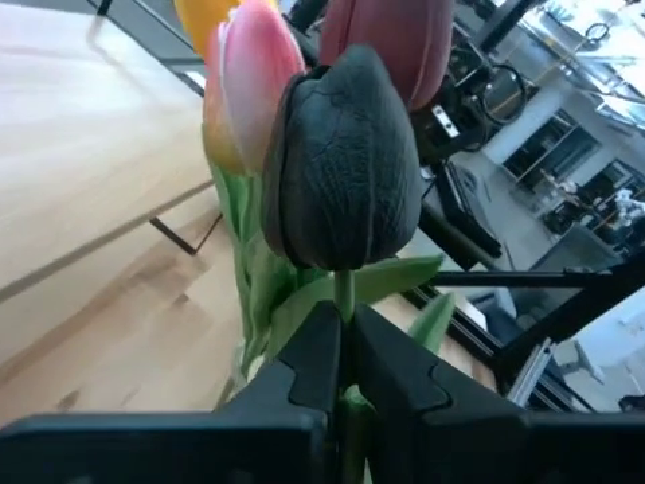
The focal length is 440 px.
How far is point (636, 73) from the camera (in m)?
3.58
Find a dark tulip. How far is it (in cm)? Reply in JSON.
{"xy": [341, 202], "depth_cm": 9.1}
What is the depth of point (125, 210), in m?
0.52
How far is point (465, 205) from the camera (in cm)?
99.3
